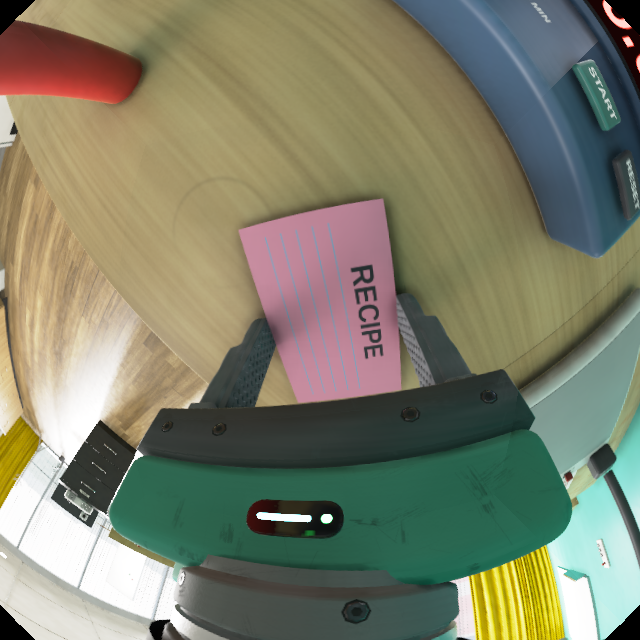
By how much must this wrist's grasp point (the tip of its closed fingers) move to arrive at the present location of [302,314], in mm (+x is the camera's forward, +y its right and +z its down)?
(-4, -18, -4)

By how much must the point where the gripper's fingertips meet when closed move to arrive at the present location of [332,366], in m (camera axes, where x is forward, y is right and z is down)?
(0.013, 0.000, 0.030)

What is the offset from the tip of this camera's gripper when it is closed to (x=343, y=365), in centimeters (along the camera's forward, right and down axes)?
(1.2, 0.8, 2.9)

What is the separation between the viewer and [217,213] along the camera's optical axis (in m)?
0.13

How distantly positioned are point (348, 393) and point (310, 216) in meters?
0.12

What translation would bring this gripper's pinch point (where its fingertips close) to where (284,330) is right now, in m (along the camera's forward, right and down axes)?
(0.002, -0.029, 0.006)

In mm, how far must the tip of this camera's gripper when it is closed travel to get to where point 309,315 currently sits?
15

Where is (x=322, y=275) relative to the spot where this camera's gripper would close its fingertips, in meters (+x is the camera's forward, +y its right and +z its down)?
(-0.016, -0.006, -0.024)

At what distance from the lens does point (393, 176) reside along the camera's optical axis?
0.372 feet

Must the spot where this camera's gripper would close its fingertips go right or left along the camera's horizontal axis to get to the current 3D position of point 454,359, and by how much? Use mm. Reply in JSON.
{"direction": "right", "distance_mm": 41}

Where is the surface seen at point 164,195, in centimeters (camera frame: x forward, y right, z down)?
(12.2, -9.3, -7.4)

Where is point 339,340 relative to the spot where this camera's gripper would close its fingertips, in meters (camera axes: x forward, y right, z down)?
(0.003, 0.004, 0.012)

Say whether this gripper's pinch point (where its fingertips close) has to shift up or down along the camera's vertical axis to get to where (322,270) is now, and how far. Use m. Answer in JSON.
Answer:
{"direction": "up", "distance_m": 0.027}

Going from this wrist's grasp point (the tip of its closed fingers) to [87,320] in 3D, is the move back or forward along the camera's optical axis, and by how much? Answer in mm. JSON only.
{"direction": "forward", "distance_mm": 1129}

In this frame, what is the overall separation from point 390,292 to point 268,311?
0.07 metres

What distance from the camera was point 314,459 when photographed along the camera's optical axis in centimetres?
5.1

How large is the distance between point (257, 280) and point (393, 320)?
0.267 feet

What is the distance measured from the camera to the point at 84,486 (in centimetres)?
132.6

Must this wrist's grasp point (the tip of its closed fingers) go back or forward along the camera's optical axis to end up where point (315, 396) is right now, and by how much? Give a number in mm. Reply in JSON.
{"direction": "forward", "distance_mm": 28}

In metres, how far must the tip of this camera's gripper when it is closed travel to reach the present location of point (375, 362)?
0.04
